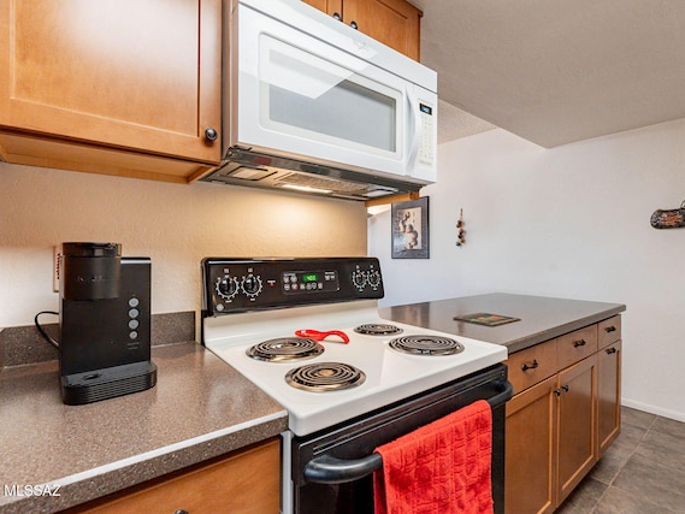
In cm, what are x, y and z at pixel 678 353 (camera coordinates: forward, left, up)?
(252, -243, -70)

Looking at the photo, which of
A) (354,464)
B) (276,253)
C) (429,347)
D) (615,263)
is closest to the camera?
(354,464)

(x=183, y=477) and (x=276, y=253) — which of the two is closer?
(x=183, y=477)

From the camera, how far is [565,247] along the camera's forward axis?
3.01m

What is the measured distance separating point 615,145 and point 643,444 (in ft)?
7.07

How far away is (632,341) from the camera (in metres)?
2.72

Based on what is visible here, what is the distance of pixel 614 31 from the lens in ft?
4.89

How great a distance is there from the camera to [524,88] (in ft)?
6.54

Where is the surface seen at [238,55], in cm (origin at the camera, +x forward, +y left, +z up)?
(82, 25, 48)

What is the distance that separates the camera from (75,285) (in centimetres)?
70

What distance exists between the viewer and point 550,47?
5.25 ft

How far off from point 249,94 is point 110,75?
11.4 inches

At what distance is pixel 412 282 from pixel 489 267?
105 cm

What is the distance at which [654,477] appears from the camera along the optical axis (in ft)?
6.17

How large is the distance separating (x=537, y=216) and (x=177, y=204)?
311 cm

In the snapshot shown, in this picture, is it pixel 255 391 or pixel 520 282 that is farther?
pixel 520 282

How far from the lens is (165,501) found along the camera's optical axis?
54 cm

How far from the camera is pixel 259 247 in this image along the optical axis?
4.24ft

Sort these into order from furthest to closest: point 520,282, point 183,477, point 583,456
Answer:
point 520,282, point 583,456, point 183,477

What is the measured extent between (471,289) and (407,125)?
2898 mm

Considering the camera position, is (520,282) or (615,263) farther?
(520,282)

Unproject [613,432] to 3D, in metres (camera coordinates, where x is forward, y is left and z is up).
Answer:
(1.98, -1.55, -1.00)

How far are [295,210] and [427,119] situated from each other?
0.60 meters
